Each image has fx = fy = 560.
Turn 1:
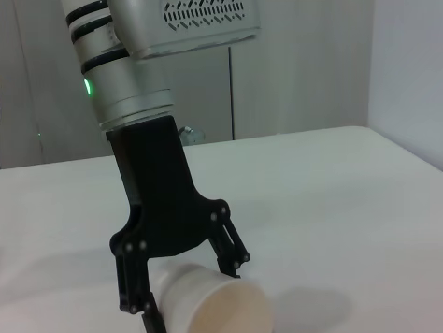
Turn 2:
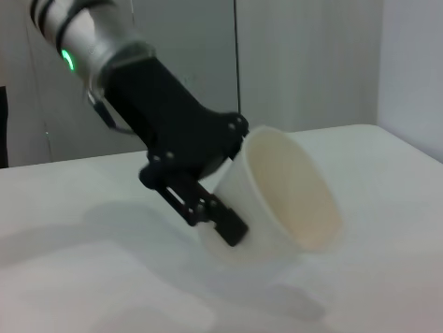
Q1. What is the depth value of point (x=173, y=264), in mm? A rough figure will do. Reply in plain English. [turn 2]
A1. Maybe 567 mm.

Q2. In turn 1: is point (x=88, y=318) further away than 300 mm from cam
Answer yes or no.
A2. Yes.

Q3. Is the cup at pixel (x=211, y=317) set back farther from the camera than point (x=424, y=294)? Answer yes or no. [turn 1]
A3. No.

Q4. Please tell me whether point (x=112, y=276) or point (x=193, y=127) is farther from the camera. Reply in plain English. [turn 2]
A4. point (x=112, y=276)

